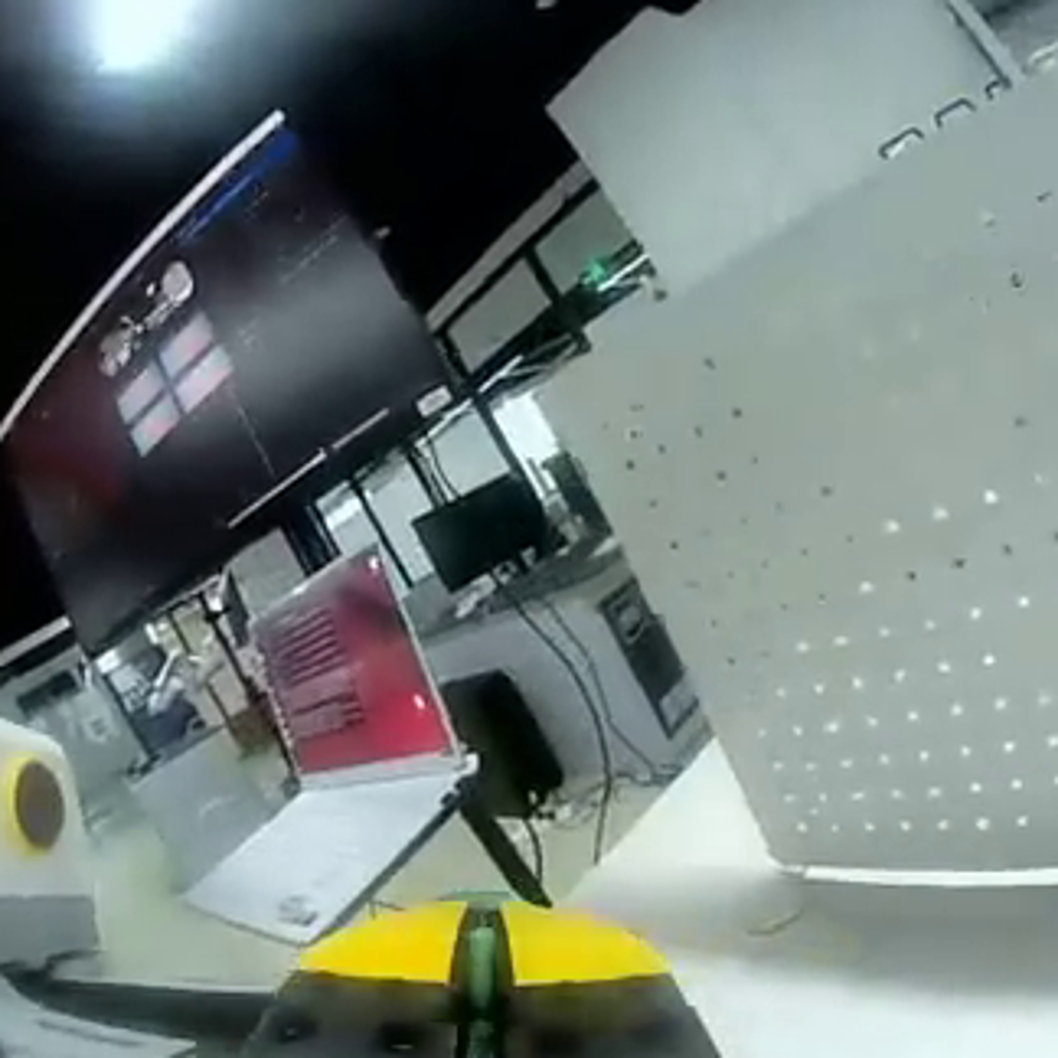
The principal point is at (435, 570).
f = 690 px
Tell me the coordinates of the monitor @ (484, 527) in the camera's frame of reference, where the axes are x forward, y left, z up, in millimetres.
(2983, -55, 229)

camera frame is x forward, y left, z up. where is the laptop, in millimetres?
(759, 107, -198)

